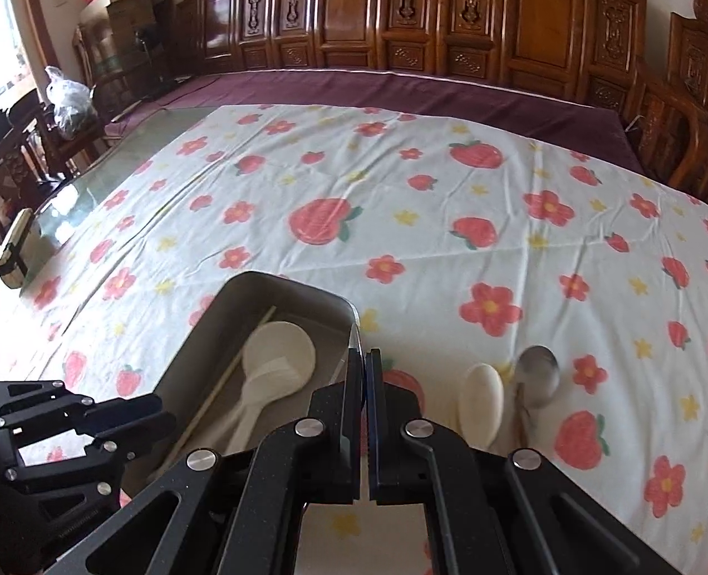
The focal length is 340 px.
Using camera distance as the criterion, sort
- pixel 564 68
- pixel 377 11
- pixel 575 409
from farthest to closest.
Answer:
pixel 377 11
pixel 564 68
pixel 575 409

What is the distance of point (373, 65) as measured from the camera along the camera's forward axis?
1058 millimetres

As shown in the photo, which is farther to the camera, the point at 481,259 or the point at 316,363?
the point at 481,259

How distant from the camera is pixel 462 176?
1.353ft

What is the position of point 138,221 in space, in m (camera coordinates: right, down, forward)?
(-0.326, -0.097, 0.439)

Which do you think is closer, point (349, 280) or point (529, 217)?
point (349, 280)

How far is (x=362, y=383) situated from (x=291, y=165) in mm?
428

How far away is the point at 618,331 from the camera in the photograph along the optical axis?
0.832 ft

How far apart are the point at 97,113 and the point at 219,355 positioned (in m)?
1.72

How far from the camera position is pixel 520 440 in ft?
0.71

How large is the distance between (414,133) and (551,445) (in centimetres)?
46.1

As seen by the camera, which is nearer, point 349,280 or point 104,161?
point 349,280

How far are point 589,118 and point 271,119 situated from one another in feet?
2.85

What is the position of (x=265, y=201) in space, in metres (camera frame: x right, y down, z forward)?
(-0.114, -0.109, 0.421)

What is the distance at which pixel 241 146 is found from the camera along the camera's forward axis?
1.735 ft

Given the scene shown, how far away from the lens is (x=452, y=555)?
4.3cm

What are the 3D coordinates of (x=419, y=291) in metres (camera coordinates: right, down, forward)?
(0.060, 0.004, 0.311)

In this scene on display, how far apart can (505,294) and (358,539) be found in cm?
24.2

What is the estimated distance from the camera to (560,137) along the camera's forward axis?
0.67 metres

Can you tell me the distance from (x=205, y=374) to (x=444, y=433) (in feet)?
0.79

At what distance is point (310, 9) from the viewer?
3.279 ft

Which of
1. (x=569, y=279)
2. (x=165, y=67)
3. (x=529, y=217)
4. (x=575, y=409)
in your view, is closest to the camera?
(x=575, y=409)

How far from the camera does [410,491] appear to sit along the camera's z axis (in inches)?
2.58
